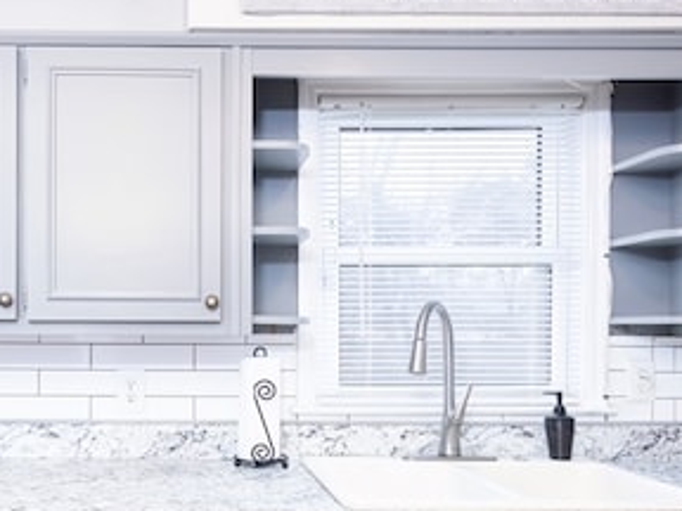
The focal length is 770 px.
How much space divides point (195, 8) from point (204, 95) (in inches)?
8.2

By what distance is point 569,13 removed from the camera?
206 centimetres

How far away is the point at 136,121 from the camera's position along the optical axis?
6.07 feet

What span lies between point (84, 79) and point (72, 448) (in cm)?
98

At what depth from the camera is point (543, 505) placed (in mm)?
1686

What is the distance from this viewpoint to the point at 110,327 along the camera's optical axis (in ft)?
5.93

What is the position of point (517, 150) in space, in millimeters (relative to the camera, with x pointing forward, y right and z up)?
(2437, 487, 293)

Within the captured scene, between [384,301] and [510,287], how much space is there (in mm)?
366

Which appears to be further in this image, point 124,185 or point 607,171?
point 607,171

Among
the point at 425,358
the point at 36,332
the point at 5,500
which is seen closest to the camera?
the point at 5,500

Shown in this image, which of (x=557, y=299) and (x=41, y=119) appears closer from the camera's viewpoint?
(x=41, y=119)

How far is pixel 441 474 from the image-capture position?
2.10 meters

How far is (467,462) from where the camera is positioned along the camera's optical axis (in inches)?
85.3

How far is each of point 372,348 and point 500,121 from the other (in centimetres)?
75

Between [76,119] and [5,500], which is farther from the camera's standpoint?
[76,119]

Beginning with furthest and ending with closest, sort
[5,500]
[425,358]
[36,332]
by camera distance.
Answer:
[425,358], [36,332], [5,500]

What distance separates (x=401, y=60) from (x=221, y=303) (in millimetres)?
740

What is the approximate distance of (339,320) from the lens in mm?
2290

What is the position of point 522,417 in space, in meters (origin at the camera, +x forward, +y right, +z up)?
(2.32, 0.50, -0.47)

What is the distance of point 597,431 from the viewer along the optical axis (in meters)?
2.35

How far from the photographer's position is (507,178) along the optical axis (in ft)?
7.97

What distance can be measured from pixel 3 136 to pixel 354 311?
109 centimetres

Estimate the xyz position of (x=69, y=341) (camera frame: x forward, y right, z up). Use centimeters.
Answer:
(206, -76, -24)
